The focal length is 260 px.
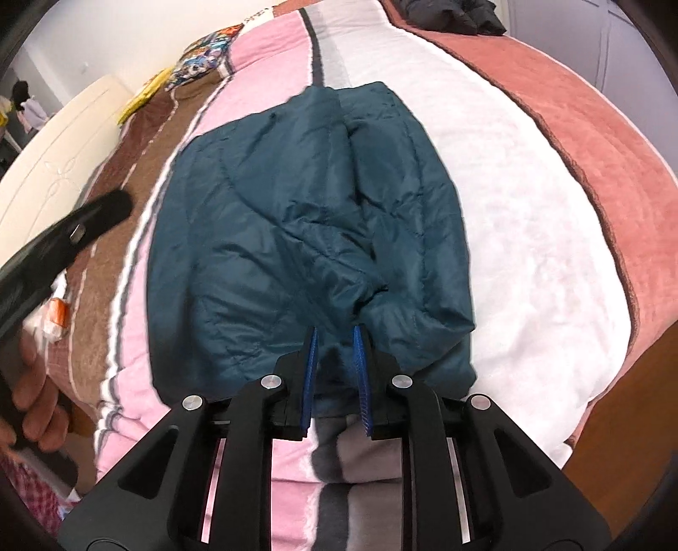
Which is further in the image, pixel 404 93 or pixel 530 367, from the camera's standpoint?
pixel 404 93

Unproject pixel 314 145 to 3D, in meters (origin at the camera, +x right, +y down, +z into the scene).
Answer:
(-0.013, -0.077, 0.145)

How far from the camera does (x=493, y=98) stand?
0.918 feet

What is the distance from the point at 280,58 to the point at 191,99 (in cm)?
46.2

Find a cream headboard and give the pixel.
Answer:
(55, 161)

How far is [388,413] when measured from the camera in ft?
0.214

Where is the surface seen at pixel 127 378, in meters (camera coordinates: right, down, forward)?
(-0.300, 0.155, 0.257)

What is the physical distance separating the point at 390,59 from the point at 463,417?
0.632 metres

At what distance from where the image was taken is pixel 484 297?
18.4 cm

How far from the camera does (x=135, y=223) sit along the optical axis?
41.4cm

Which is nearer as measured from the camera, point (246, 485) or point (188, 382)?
point (246, 485)

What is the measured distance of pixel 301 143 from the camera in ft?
0.483

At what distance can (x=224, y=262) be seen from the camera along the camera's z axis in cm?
13.9

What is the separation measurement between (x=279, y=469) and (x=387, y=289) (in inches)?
7.53

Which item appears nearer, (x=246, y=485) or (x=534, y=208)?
(x=246, y=485)

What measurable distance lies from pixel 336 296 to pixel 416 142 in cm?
11.6

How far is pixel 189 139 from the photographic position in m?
0.511

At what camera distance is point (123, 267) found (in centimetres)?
36.1
